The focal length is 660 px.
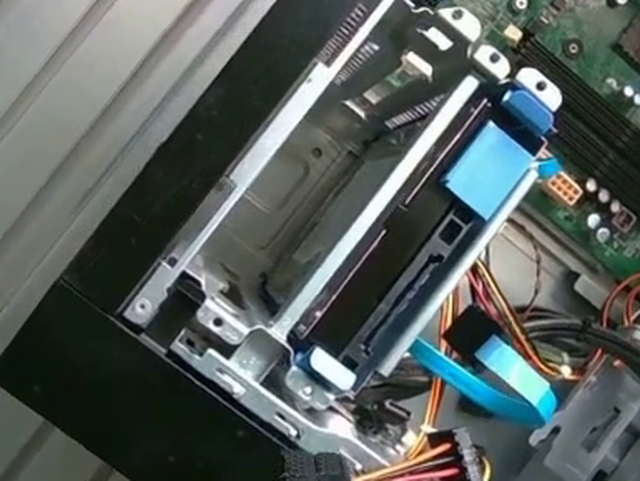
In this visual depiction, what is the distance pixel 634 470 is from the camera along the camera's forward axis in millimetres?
380

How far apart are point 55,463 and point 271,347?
0.214 m

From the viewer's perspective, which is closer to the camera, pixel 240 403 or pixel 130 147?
pixel 240 403

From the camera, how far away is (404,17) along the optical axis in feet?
0.726

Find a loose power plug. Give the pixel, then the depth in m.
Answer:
(431, 455), 0.205 m

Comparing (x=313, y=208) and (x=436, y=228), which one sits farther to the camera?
(x=313, y=208)

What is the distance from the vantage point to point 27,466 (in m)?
0.355

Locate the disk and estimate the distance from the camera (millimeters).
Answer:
(406, 273), 220 millimeters

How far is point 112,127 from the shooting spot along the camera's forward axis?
35.1cm

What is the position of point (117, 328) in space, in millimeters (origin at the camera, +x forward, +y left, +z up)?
(186, 58, -25)

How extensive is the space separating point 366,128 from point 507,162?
0.501ft

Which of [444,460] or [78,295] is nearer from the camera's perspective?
[78,295]

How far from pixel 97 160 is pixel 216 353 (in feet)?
0.639

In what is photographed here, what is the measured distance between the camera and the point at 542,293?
38.7 centimetres

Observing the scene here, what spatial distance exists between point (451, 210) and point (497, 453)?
0.223m

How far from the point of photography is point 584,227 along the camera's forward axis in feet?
1.230

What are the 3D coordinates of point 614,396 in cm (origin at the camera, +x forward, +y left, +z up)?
(33.9, -14.6, -7.8)

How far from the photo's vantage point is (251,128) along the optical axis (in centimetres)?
18.8

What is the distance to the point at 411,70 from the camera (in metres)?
0.258
